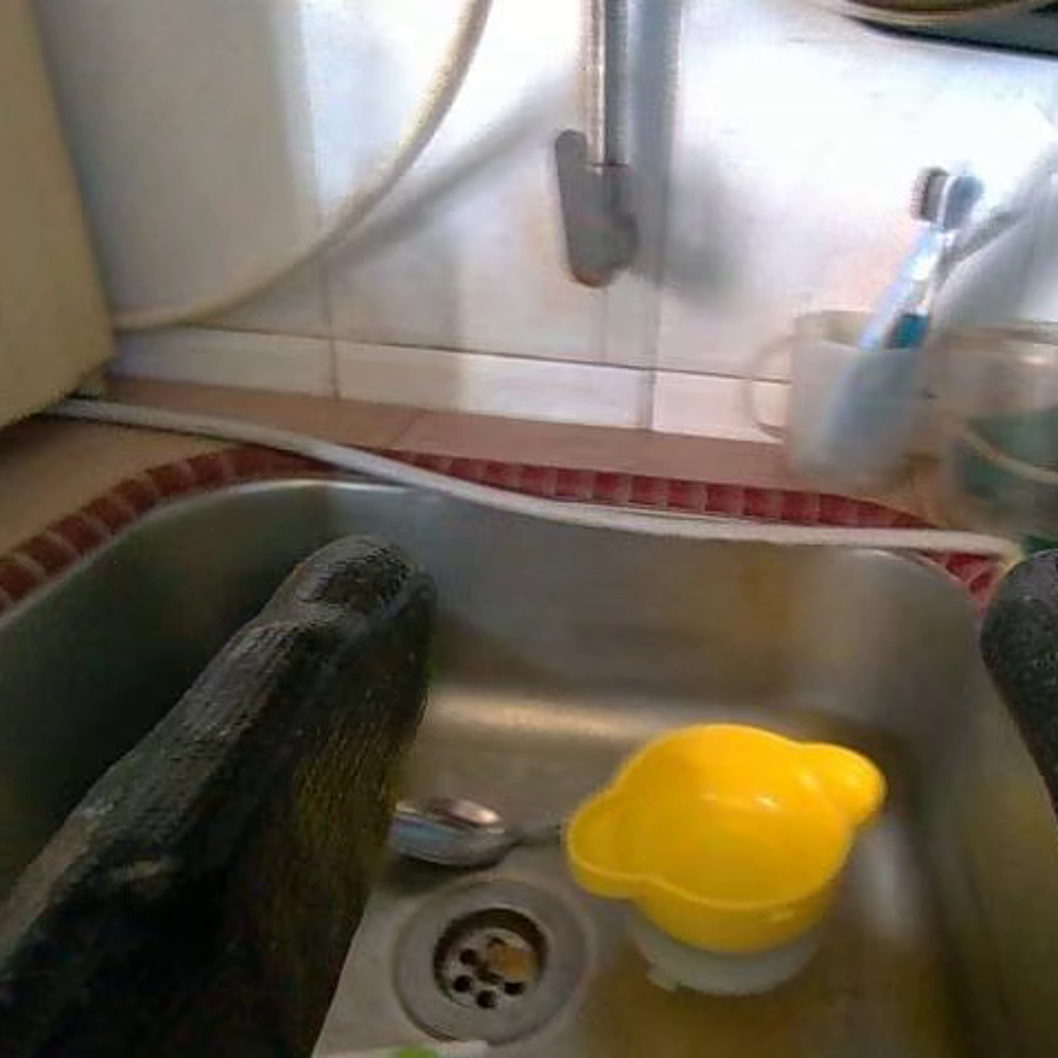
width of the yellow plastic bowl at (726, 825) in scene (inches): 4
